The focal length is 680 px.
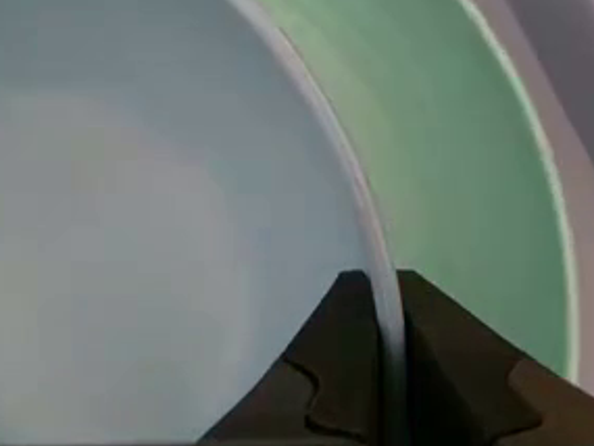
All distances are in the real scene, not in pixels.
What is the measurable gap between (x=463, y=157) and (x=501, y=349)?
0.300 feet

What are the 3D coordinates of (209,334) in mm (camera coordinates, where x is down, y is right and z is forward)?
(21, -17, 132)

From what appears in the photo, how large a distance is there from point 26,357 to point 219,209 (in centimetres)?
5.0

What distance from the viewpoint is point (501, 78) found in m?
0.154

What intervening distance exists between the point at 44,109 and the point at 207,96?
1.34 inches

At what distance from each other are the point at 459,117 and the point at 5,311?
109 millimetres

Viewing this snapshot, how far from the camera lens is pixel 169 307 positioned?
132 mm

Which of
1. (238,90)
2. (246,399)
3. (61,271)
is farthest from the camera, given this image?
(61,271)

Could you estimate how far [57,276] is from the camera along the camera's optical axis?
0.439 feet

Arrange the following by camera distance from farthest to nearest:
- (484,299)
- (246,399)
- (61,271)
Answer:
(484,299) → (61,271) → (246,399)

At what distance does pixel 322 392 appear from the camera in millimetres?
68

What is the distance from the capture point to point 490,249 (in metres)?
0.160

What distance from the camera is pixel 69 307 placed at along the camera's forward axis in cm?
13.5

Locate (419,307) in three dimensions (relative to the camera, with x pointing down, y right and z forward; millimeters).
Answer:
(11, 16, 91)

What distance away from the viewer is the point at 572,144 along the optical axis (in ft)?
0.576

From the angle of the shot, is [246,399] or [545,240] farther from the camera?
[545,240]

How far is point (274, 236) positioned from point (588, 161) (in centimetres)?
9.8

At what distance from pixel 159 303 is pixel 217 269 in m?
0.014

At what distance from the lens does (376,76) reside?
0.556 feet

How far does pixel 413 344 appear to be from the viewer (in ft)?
0.278

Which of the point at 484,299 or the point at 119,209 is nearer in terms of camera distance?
the point at 119,209

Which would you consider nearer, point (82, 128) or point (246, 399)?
point (246, 399)

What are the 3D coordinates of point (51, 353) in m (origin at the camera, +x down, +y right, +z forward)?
(0.026, -0.049, 0.136)
